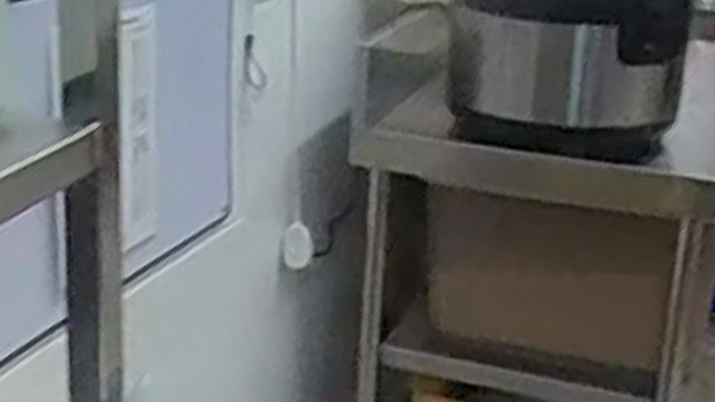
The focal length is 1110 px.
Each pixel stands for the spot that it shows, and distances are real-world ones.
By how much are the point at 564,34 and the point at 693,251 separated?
40.5cm

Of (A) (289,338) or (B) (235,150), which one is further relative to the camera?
(A) (289,338)

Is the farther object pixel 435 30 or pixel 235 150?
pixel 435 30

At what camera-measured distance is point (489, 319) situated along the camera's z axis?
6.161 feet

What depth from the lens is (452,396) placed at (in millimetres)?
1882

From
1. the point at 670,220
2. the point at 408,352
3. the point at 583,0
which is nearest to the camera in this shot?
the point at 583,0

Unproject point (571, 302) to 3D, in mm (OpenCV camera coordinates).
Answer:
(341, 162, 1802)

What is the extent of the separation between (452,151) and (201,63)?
443 millimetres

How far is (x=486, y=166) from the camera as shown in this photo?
1625 mm

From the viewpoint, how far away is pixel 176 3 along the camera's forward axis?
49.00 inches

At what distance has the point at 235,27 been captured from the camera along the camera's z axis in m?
1.431

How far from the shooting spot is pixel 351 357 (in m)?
1.925

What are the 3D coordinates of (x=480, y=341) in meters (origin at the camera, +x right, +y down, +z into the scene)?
(0.205, 0.234, 1.882)

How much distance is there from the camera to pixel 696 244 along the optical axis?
1.706m

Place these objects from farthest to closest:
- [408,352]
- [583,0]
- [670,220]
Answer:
[408,352] > [670,220] > [583,0]

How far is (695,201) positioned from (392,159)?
43.9 centimetres

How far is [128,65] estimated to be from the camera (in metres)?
1.232

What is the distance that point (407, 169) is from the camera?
64.36 inches

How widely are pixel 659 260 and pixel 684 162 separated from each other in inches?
7.24

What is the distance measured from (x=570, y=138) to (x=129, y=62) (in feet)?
2.105

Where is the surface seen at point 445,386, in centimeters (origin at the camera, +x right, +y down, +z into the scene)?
(14.6, 31.0, 188.0)

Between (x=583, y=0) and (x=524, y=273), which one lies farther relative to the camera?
(x=524, y=273)

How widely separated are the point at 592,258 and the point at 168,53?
0.779m
